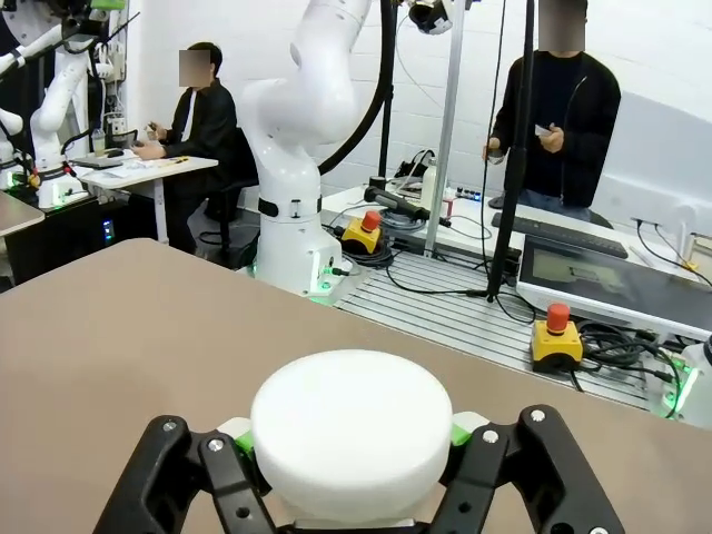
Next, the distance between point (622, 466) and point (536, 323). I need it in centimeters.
38.6

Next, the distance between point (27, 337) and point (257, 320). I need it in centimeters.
28.8

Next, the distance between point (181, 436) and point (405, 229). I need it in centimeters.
94.3

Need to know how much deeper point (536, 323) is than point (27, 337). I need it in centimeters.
27.3

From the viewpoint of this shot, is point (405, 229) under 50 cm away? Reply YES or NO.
NO

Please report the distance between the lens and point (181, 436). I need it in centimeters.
10.7

